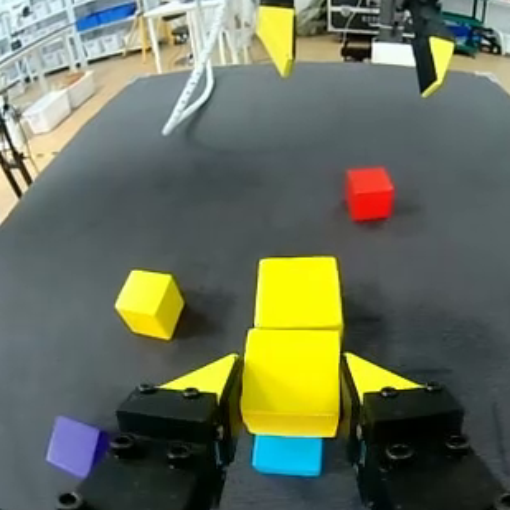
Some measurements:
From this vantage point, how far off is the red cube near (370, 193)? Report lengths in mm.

260 mm

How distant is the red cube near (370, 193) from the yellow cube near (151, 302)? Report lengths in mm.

172 mm

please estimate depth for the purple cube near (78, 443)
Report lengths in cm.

12.3 cm

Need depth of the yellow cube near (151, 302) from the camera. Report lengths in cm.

18.8 cm

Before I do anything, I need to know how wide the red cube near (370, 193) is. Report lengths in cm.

3.6 cm

